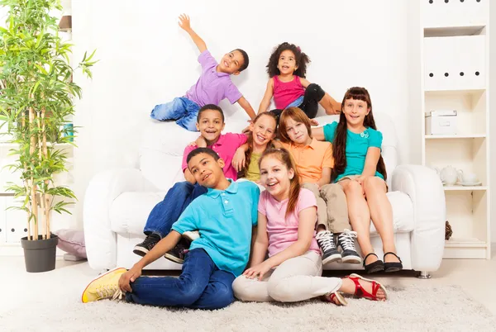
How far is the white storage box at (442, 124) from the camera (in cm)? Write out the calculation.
Opposite edges: (425, 122), (456, 122)
Real size ~ 19.2 cm
Size in the image = 456 - 425 = 31 px
Focal length ~ 510 px
Distance from the camera = focal length * real size / size in the image = 510 * 19.2 / 31 = 315.9 cm
